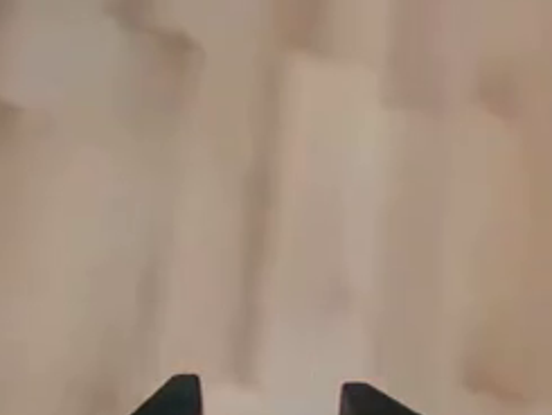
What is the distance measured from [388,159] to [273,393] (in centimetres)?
12.0

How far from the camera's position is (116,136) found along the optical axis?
0.327m

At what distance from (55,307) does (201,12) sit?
15.6 cm

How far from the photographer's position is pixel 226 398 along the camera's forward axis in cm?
29.7

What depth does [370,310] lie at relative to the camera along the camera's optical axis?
1.047 ft

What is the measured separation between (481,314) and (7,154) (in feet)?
0.721

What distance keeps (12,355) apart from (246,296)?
10.1cm

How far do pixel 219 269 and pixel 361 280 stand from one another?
0.062 m

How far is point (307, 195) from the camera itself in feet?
1.090

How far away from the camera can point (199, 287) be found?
311 mm

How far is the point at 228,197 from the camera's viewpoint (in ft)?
1.070

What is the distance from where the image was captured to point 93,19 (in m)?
0.345

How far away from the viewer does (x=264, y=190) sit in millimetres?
330

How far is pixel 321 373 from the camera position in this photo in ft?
1.005

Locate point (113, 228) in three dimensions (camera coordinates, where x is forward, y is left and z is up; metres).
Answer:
(0.313, 0.071, -0.010)

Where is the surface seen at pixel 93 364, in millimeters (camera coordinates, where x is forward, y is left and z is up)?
(293, 76, -65)

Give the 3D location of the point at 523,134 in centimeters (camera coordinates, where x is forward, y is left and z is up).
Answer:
(35.9, -11.5, 3.3)
